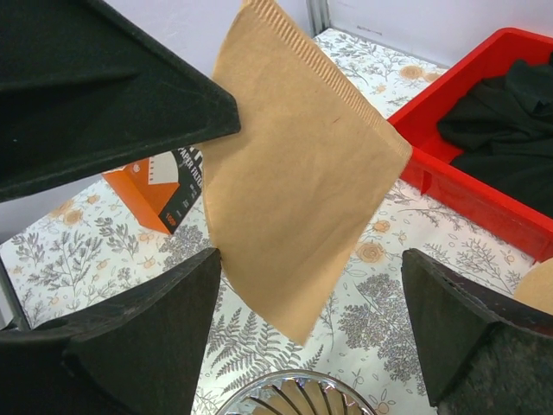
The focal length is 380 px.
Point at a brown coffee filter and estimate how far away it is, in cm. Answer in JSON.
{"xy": [301, 173], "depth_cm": 15.2}
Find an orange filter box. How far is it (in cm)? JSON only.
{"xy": [156, 183], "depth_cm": 45.2}
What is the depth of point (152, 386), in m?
0.088
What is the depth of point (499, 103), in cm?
44.8
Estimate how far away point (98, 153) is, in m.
0.103
